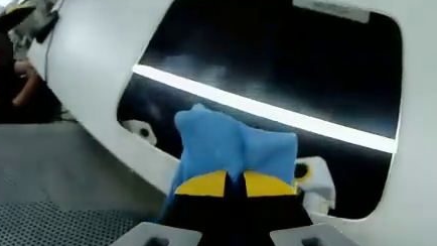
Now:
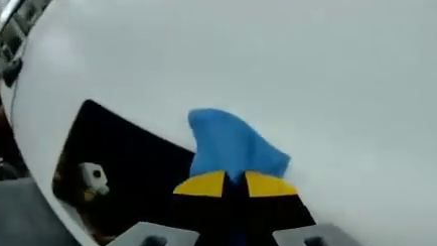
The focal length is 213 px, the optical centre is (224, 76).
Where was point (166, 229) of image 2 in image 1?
on the gripper
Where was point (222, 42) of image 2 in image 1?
out of view
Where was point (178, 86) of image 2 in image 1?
out of view
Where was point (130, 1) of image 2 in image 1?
out of view
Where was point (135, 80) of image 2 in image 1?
out of view
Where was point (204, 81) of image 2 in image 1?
out of view
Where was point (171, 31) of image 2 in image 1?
out of view
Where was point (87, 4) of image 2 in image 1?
out of view
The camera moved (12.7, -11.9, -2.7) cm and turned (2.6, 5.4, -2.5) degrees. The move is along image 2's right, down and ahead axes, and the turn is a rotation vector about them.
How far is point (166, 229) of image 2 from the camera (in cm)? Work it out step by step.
Match in image 1: it moves with the camera, so can't triangulate
Depth: about 5.5 cm
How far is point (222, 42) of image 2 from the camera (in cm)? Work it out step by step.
Match in image 1: out of view, so can't triangulate
Depth: about 25.0 cm
